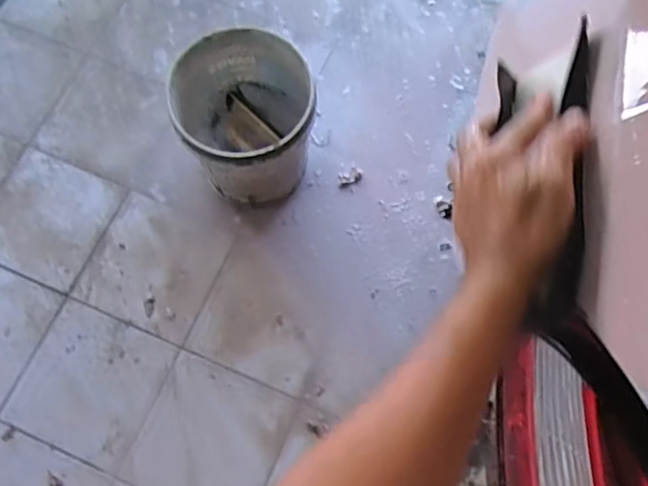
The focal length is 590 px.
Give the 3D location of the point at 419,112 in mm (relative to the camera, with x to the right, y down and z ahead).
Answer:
(250, -341, 1553)

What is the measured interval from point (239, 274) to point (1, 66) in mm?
876

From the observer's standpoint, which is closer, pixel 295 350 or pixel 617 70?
pixel 617 70

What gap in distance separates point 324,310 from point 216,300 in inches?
10.01

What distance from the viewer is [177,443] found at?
1282 mm

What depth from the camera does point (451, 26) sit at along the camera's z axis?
162.2cm

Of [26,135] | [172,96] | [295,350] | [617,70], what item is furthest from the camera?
[26,135]

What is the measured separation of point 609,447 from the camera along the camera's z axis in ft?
1.309

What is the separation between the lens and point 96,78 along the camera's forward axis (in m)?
1.572

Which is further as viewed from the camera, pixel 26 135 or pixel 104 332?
pixel 26 135

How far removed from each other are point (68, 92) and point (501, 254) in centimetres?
146.7

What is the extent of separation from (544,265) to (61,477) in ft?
3.979

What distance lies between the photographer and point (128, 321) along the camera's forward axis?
1359 millimetres

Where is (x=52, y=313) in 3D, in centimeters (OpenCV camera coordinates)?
(-62.6, 16.4, 136.9)

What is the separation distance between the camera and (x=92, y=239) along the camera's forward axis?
1.432 m

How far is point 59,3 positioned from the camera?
1.667m

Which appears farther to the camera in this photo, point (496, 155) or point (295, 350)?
point (295, 350)

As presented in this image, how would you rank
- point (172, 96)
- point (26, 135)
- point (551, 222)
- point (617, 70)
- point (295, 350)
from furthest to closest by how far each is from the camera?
point (26, 135) → point (295, 350) → point (172, 96) → point (617, 70) → point (551, 222)

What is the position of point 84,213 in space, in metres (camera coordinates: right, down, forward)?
(-0.585, -0.073, 1.451)

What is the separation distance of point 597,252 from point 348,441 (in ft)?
0.669

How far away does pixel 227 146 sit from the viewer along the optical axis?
1332 millimetres

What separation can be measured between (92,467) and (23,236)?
570 mm

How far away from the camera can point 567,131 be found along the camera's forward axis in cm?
40.6
